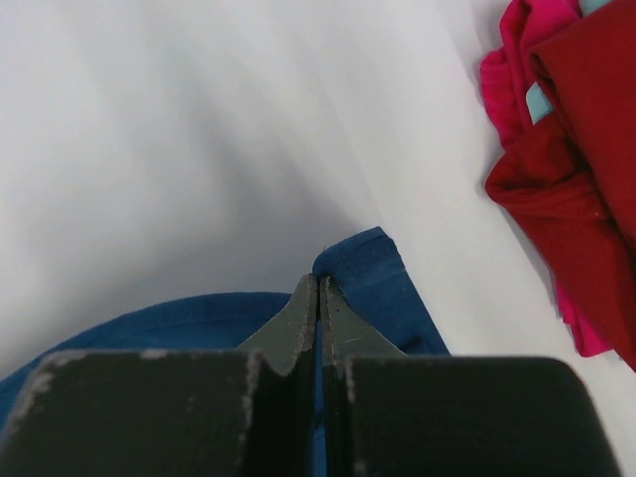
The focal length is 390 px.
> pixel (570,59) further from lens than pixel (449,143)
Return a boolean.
False
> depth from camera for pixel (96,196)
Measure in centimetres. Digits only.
26.1
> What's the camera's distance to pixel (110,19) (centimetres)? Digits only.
25.1
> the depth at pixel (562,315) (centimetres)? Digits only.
25.7
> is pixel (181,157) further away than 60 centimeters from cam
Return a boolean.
False
